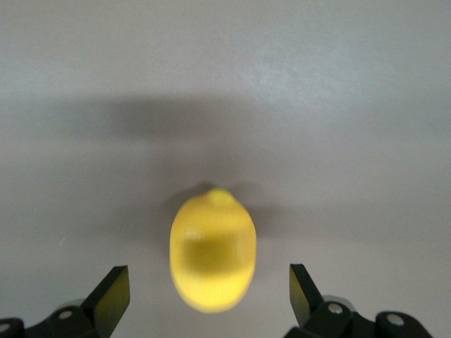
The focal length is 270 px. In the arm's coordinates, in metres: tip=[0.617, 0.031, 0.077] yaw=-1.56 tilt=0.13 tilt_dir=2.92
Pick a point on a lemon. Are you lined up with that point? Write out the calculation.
Lemon: at (213, 257)
Where the gripper would land: (211, 253)
Gap right in the picture ≈ 0.001 m
Gap up in the picture ≈ -0.003 m
Picture right, in the arm's axes = (cos(yaw), sin(yaw)) = (cos(-1.56), sin(-1.56)) = (0.011, -1.000)
Picture up, in the arm's axes = (-sin(yaw), cos(yaw)) = (1.000, 0.011)
Move = gap right * picture right + gap up * picture up = 0.001 * (0.011, -1.000) + (-0.003) * (1.000, 0.011) = (-0.003, -0.001) m
Goal = tip + move = (0.617, 0.031) + (-0.003, -0.001) = (0.614, 0.030) m
Length of the move = sqrt((-0.003)^2 + (-0.001)^2) = 0.003 m
Lined up (within 0.02 m)? 0.003 < 0.02, so yes
